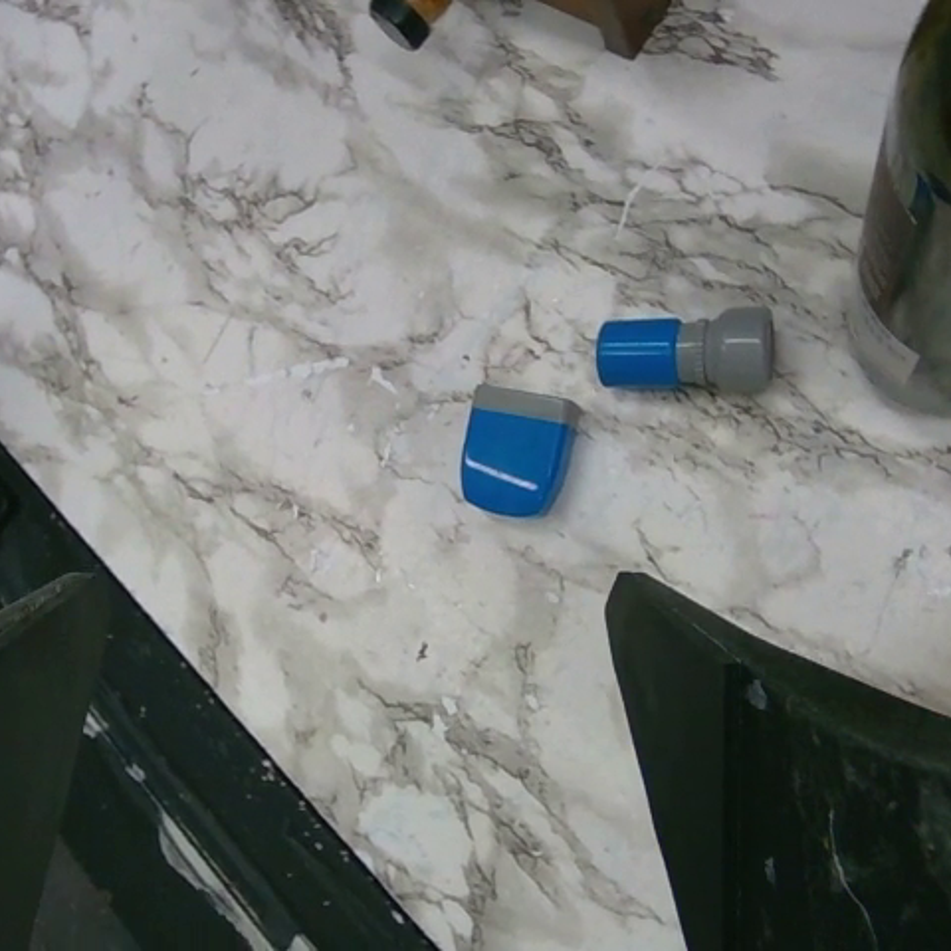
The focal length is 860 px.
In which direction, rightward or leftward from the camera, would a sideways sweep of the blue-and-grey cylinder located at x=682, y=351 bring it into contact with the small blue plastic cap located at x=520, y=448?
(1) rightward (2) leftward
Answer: (2)
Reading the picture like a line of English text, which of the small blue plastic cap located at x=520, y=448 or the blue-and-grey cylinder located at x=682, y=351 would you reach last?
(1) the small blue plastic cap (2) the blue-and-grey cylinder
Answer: (2)
